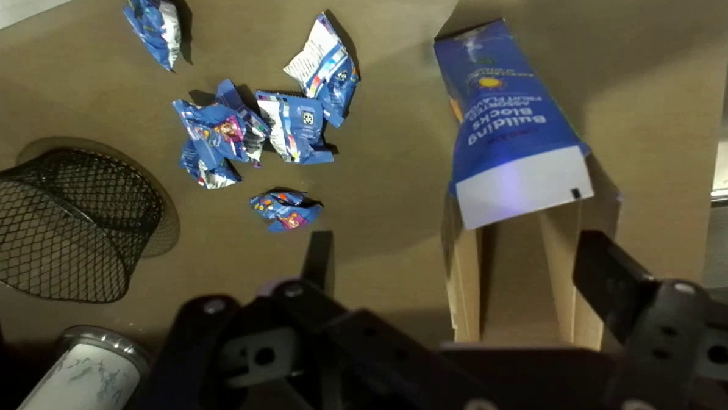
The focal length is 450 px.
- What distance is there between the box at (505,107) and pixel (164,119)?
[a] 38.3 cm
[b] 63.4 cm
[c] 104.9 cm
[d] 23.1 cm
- [a] 38.3 cm
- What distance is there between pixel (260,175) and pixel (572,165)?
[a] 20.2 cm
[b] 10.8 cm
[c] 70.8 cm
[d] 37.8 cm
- [d] 37.8 cm
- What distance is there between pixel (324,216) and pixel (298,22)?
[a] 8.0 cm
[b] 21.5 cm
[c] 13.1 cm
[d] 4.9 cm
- [b] 21.5 cm
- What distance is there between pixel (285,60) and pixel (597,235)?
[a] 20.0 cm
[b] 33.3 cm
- [b] 33.3 cm
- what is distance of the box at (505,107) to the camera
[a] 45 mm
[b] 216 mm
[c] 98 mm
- [b] 216 mm
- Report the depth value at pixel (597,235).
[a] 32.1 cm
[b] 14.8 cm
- [b] 14.8 cm
